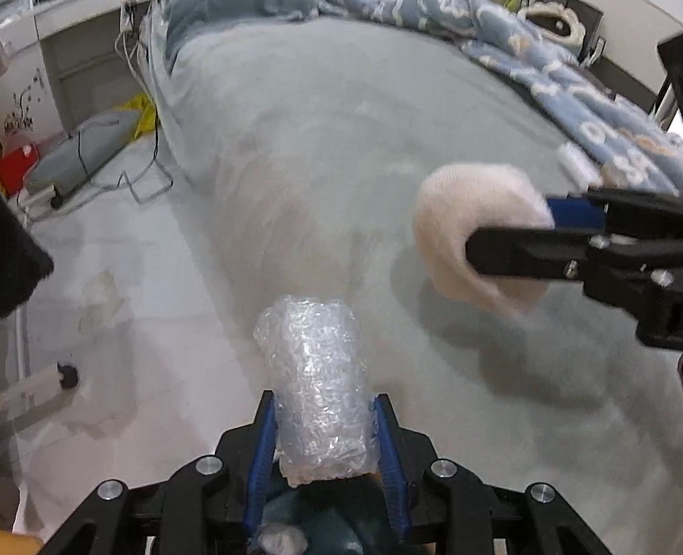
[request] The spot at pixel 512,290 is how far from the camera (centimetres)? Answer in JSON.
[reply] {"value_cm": 11.9}
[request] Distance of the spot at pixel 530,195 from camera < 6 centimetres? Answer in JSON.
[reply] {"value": false}
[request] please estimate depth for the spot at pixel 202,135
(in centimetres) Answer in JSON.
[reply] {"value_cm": 49.0}
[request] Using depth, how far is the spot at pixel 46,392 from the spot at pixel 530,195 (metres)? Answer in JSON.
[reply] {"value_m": 0.796}
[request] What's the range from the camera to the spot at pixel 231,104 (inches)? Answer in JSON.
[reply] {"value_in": 15.1}
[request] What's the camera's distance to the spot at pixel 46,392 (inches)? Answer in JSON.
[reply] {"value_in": 18.4}
